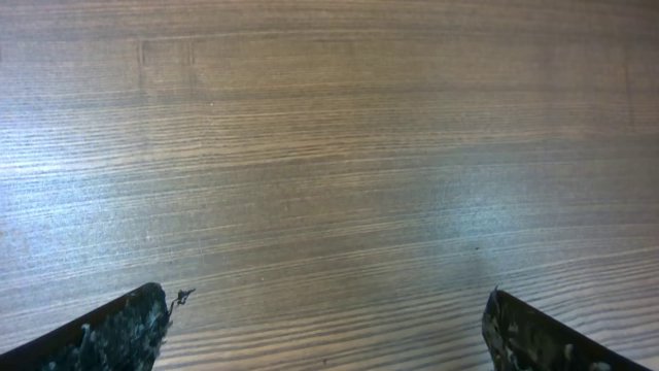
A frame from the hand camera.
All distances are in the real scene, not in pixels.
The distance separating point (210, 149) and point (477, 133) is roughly 0.236 m.
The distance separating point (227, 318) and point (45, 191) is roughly 0.155 m.
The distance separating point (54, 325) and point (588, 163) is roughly 0.476 m.
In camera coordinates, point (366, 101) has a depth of 0.289 m.
